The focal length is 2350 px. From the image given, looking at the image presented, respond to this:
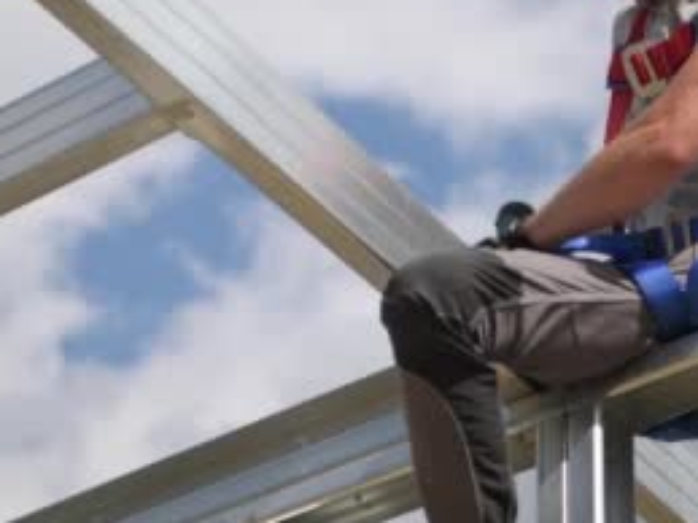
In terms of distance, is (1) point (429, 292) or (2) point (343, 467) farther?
(2) point (343, 467)

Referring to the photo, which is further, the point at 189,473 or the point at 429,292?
the point at 189,473

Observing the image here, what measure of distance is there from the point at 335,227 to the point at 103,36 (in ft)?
1.76

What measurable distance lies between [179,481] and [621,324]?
3.84 ft

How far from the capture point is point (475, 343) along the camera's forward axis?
354cm

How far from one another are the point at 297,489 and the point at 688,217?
3.17 feet

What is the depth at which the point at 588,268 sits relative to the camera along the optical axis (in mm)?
3698

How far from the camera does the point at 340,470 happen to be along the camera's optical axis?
13.8 ft

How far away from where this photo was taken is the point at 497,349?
11.8 ft

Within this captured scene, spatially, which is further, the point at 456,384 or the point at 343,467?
the point at 343,467

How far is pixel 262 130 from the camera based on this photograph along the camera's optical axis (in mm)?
4009

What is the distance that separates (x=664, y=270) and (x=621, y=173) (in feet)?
0.78

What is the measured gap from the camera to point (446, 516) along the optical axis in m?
3.46

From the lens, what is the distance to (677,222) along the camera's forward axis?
12.2 ft

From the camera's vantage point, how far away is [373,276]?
13.7 ft

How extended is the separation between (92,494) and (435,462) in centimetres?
133

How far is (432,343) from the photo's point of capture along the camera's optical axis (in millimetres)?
3517

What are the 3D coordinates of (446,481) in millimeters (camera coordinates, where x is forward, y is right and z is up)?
(3472, 143, -324)

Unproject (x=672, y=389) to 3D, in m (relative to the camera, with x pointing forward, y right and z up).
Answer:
(3.75, 0.52, -0.20)

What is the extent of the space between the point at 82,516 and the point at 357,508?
69 centimetres

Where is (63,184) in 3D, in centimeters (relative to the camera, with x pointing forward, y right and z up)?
(424, -51, 14)
